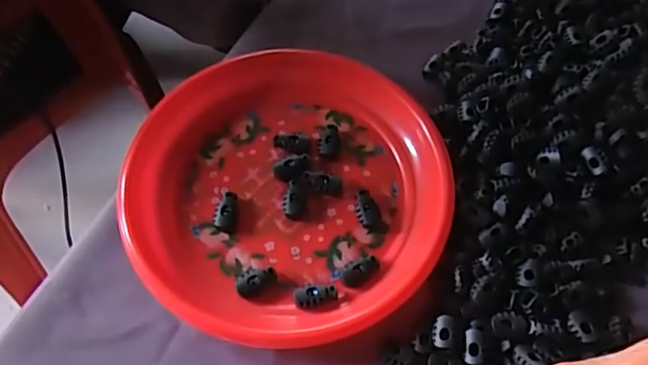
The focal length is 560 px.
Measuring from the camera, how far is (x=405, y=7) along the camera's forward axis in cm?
50.8

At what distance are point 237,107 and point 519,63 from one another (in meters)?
0.227

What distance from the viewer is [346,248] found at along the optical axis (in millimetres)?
398

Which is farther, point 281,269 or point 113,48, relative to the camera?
point 113,48

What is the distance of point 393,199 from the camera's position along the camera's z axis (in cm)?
41.6

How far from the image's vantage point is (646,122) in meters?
0.406

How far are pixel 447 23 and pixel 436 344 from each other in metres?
0.284

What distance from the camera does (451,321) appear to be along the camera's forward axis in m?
0.360

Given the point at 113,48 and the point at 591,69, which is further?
the point at 113,48

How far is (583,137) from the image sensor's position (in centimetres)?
41.4

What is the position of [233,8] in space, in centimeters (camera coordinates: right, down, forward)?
(-9.2, -17.6, 56.7)

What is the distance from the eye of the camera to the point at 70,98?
28.81 inches

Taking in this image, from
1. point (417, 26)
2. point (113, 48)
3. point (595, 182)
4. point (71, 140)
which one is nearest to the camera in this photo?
point (595, 182)

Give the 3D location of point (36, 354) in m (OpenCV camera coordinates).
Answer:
(-0.185, 0.111, 0.361)

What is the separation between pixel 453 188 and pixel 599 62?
15.4cm

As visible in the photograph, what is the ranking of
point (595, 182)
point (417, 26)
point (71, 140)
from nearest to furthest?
point (595, 182) < point (417, 26) < point (71, 140)

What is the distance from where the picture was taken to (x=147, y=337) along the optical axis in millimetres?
369

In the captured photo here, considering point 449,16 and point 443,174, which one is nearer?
point 443,174

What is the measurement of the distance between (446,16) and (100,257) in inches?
13.72

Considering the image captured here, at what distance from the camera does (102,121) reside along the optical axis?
782mm

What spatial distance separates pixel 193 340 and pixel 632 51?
381mm

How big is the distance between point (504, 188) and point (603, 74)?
111 millimetres

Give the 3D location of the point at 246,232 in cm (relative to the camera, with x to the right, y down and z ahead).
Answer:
(-5.6, 3.6, 40.3)
